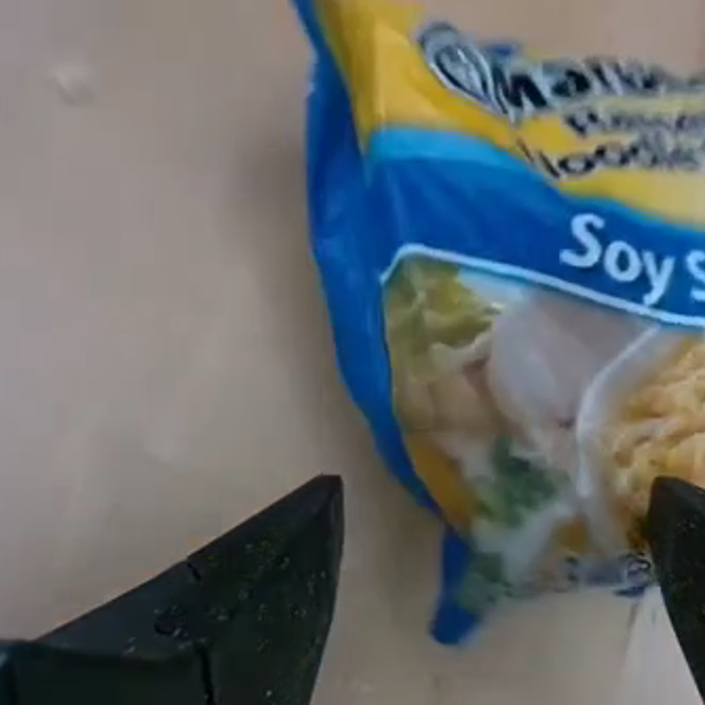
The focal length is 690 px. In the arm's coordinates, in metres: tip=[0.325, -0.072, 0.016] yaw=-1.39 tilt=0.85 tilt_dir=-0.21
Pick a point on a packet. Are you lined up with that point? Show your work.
Packet: at (615, 315)
Going straight down, the gripper lands at: (493, 501)
Offset right in the picture ≈ 0.014 m
Offset up in the picture ≈ 0.029 m
Picture right, in the arm's axes = (cos(yaw), sin(yaw)) = (cos(-1.39), sin(-1.39)) = (0.180, -0.984)
Picture up, in the arm's axes = (-sin(yaw), cos(yaw)) = (0.984, 0.180)
Move = offset right · picture right + offset up · picture up = 0.014 · (0.180, -0.984) + 0.029 · (0.984, 0.180) = (0.031, -0.009) m
Target = tip + move = (0.325, -0.072) + (0.031, -0.009) = (0.356, -0.081) m
Distance to move = √(0.031² + (-0.009)²) = 0.032 m
Lined up (within 0.02 m)? 0.032 ≥ 0.02, so no
